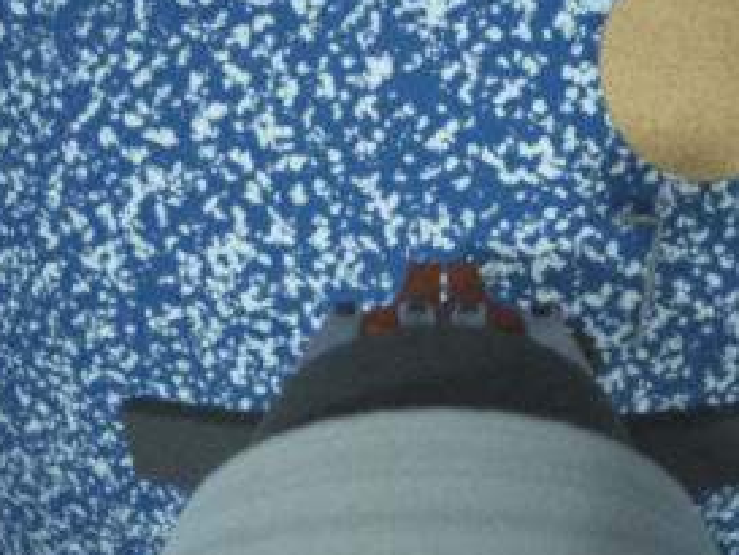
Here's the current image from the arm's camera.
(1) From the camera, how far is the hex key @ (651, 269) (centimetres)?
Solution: 21.3 centimetres.
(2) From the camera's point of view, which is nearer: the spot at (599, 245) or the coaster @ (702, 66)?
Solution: The coaster @ (702, 66).
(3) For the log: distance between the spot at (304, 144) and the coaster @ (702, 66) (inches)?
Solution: 5.9 inches.
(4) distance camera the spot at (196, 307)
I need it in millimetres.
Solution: 245 millimetres.
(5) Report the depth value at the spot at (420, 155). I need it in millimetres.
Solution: 212 millimetres.
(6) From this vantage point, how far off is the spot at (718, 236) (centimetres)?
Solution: 20.8 centimetres.
